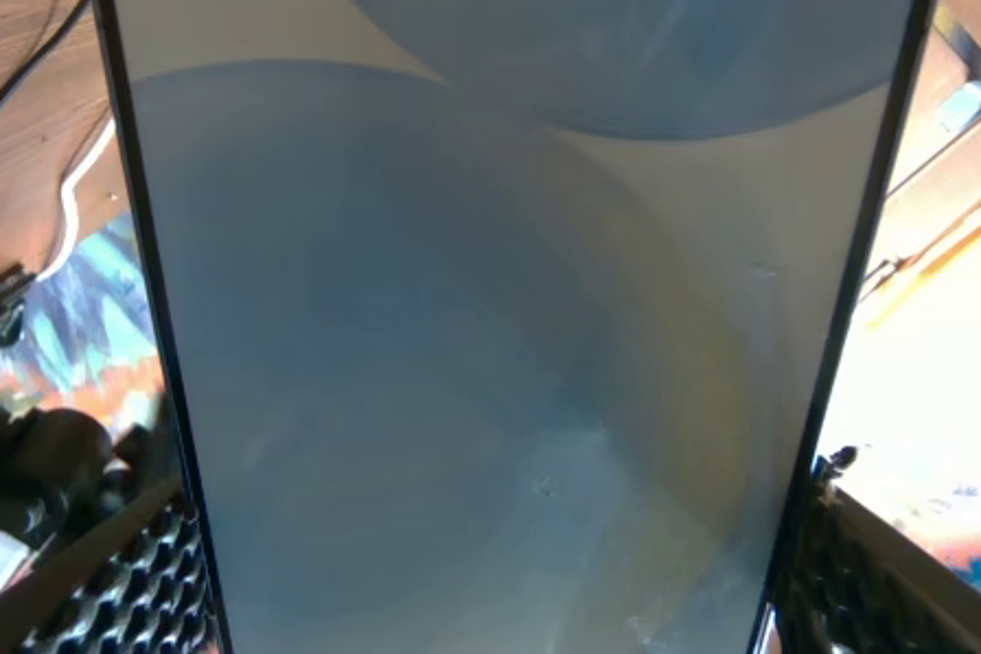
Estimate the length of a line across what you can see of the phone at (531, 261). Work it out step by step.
Actual size ≈ 7.6 cm
Edge pixels: (143, 261), (866, 261)
Size in the image = 866 − 143 = 723 px
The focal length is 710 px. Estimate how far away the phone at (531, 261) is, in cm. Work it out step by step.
Distance = focal length × actual size ÷ size in the image = 710 × 7.6 ÷ 723 = 7.5 cm
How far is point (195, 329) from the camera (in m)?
0.08
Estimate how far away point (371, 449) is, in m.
0.08
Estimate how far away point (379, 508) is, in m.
0.09
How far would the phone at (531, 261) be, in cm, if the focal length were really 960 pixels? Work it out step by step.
Distance = focal length × actual size ÷ size in the image = 960 × 7.6 ÷ 723 = 10.1 cm
